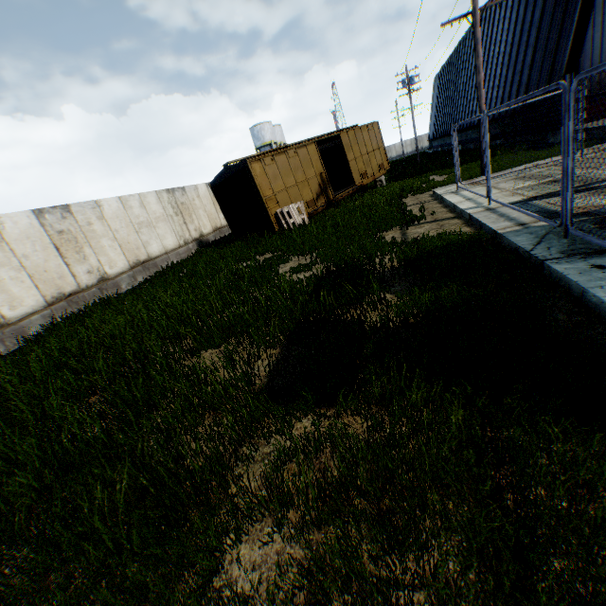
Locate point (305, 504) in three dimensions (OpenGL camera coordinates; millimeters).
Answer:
(17, -1454, -2189)

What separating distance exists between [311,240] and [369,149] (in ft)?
43.2

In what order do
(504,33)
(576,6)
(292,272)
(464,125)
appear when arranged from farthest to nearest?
(464,125)
(504,33)
(576,6)
(292,272)

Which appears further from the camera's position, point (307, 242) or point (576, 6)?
point (576, 6)

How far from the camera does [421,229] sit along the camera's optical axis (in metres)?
8.41

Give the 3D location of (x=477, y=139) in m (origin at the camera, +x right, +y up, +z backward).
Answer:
(16.65, 15.57, -28.88)

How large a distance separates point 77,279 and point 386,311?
11.3m

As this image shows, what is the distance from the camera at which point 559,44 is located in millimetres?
15609

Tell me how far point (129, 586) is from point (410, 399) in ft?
7.77

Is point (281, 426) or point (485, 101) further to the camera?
point (485, 101)

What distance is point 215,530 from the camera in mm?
2273

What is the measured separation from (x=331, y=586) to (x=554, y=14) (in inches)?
1020

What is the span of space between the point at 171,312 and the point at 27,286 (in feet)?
20.7

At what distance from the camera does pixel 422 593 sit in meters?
1.62

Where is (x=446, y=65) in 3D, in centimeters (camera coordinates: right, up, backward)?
(2055, 3398, -4341)

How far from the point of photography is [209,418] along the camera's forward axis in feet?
11.5

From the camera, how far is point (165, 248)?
15102 millimetres

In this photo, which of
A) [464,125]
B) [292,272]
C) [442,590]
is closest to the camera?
[442,590]

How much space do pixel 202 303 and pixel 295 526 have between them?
585cm

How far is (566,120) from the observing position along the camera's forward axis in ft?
13.6

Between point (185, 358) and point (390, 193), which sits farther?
point (390, 193)

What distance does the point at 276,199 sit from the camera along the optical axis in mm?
14094

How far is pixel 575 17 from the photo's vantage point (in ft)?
46.6
